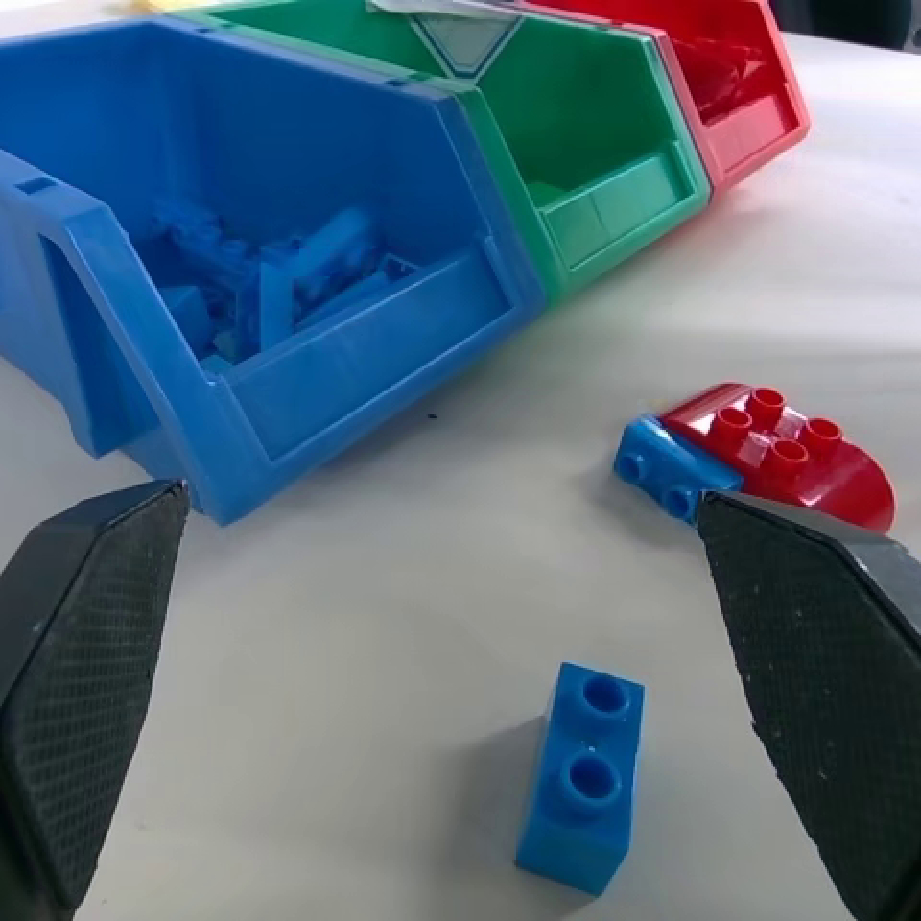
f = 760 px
Does the blue block at (x=580, y=801) fit in 40 mm of space side to side? Return a boolean.
true
Figure out whether the blue block at (x=580, y=801) or the green block at (x=603, y=206) is nearer the camera.
blue block
Checking: how far is the red block at (x=795, y=459) from my camera right now, in mm?
188
how long is the thing, the blue block at (x=580, y=801)
I need it in mm.
36
